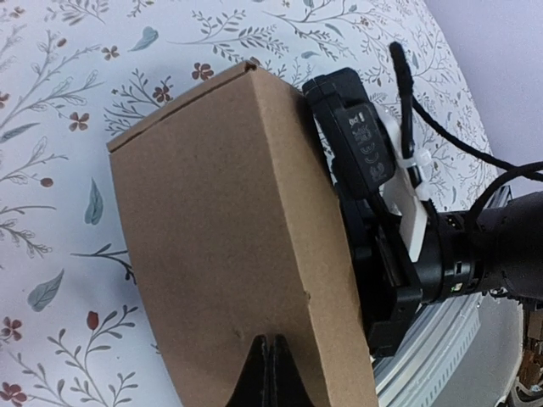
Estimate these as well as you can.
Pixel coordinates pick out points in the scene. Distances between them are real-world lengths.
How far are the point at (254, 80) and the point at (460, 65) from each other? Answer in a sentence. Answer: The straight-line distance between the point at (254, 80) and the point at (460, 65) is 63.0 cm.
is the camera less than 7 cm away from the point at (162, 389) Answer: No
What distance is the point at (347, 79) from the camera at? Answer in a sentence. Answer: From the viewpoint of this photo, the point at (347, 79) is 10.4 cm away.
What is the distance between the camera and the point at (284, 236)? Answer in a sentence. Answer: The depth of the point at (284, 236) is 8.8 cm.
